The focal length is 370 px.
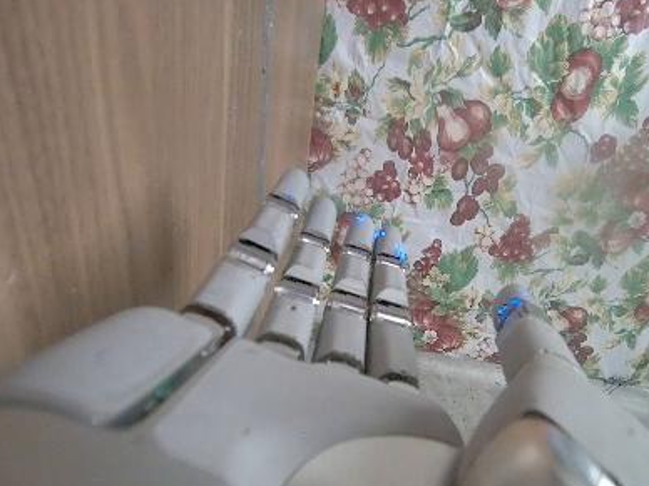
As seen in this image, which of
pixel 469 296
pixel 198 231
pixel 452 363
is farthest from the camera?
pixel 452 363

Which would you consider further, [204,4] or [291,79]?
[291,79]

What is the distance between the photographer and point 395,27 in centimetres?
53.9

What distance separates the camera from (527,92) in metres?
0.53

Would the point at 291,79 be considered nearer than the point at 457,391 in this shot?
Yes

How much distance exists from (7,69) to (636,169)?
2.386 ft

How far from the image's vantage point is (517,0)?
498 millimetres

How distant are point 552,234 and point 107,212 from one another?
2.127 ft

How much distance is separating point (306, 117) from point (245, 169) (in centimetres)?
24.8

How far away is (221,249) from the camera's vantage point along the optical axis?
0.31 metres

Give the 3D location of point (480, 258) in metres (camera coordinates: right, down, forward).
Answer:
(0.284, 0.025, 0.636)

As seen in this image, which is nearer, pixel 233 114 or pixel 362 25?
pixel 233 114

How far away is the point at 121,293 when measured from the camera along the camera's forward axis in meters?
0.19

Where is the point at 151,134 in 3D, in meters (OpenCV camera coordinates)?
(-0.077, -0.045, 0.195)

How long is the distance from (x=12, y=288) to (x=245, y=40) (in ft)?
0.70

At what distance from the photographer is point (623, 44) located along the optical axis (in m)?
0.49

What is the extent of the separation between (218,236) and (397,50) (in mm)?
400

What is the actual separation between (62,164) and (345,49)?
1.602ft

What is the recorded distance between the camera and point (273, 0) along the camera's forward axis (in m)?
0.33

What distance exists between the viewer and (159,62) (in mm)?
192

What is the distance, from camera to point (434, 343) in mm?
714

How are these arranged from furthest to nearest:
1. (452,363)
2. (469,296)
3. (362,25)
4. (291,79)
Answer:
(452,363)
(469,296)
(362,25)
(291,79)

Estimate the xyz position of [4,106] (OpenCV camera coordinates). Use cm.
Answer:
(-8.6, -3.4, 12.5)
